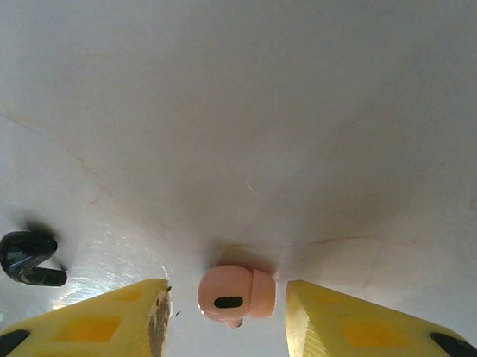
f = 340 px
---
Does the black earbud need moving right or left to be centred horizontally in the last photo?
right
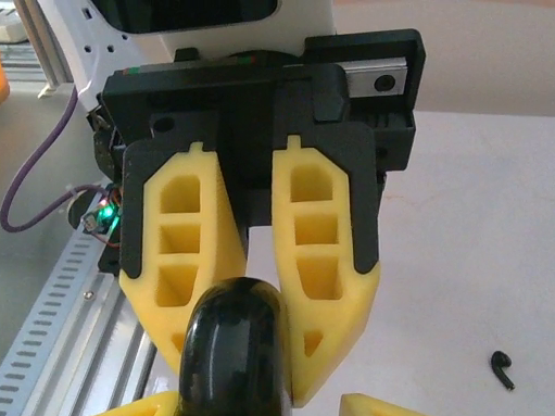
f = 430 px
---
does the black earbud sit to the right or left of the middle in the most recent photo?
right
